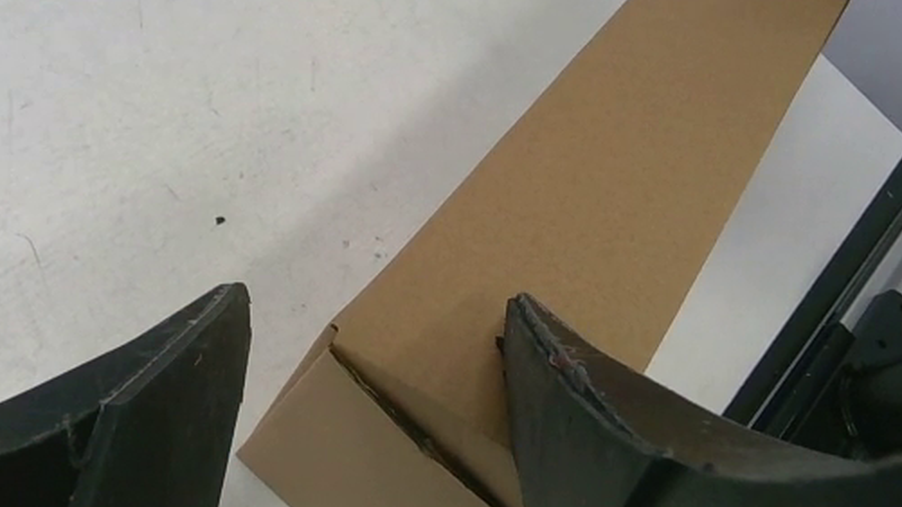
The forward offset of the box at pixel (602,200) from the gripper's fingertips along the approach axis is 0.035 metres.
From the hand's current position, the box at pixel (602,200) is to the right.
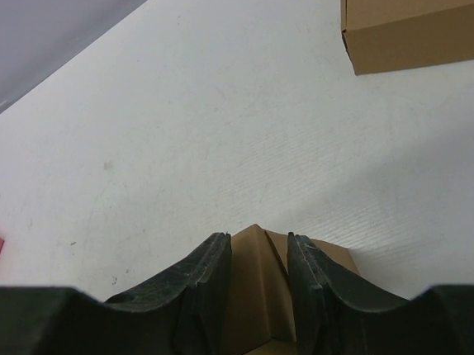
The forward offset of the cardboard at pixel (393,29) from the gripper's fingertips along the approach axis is 0.207 metres.
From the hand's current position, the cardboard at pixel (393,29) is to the right.
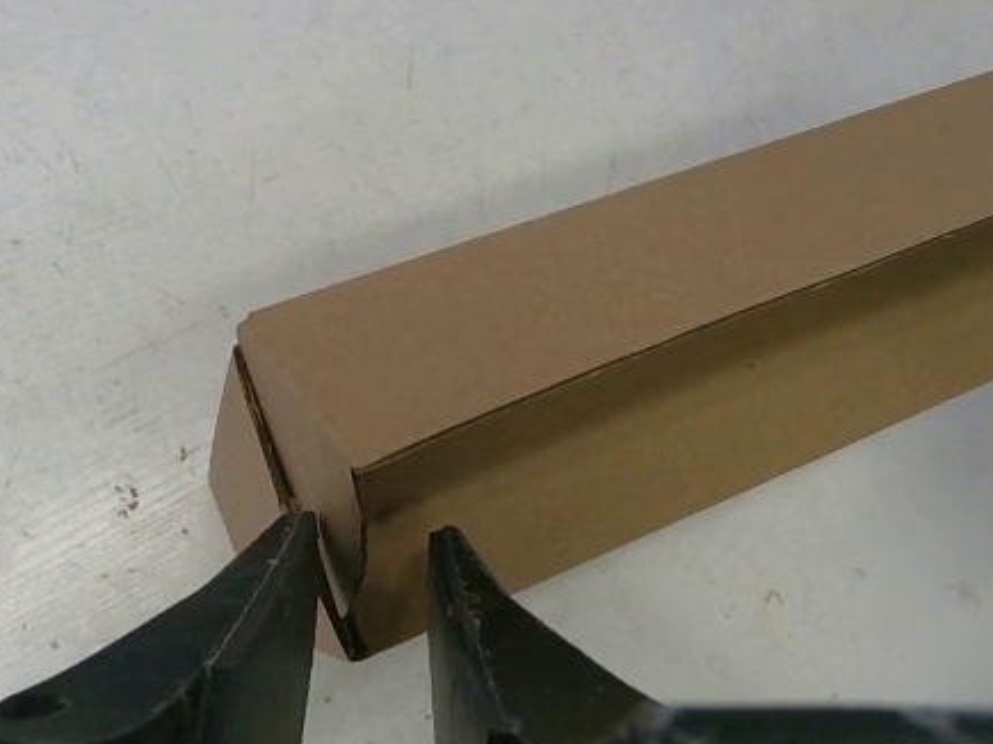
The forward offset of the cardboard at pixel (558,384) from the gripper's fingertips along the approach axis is 0.015 metres.
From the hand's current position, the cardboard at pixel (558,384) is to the right.
